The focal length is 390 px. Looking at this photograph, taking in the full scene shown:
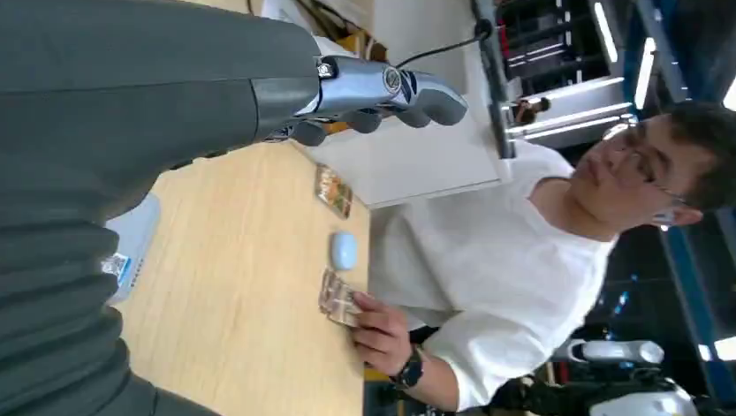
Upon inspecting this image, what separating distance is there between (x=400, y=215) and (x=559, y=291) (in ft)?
1.018

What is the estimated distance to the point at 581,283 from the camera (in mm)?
635

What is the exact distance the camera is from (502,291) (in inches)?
25.55

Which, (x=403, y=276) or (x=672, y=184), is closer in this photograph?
(x=672, y=184)

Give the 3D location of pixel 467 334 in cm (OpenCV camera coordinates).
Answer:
(16.3, 20.7, 62.8)

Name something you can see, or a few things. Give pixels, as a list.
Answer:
- sensor (134, 238)

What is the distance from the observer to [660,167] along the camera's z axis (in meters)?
0.537

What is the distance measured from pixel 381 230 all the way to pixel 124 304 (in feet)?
1.785

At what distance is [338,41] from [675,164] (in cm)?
53.9

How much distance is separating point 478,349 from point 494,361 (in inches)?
1.27

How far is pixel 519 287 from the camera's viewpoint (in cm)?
64.3

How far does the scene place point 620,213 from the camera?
599 millimetres

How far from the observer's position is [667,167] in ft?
1.743

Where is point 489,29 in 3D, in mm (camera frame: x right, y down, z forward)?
(146, -213, 459)

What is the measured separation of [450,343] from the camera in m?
0.635

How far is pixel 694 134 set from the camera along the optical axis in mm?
514

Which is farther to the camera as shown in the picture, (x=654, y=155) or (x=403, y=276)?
(x=403, y=276)
